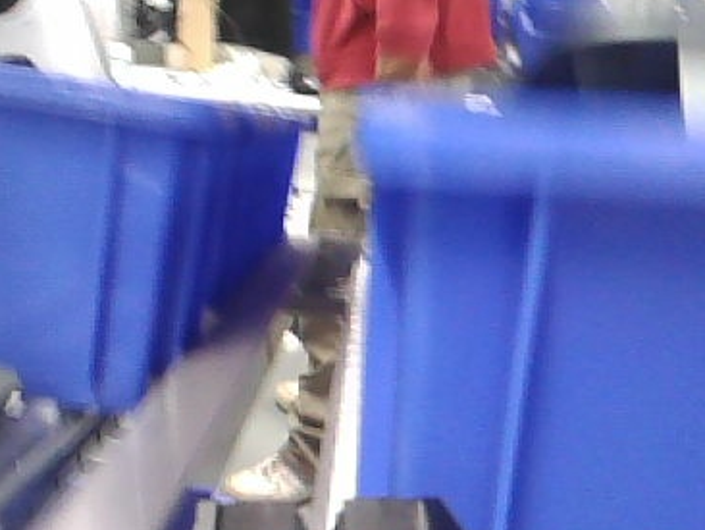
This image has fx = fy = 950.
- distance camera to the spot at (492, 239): 23.9 centimeters
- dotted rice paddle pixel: can't see any dotted rice paddle
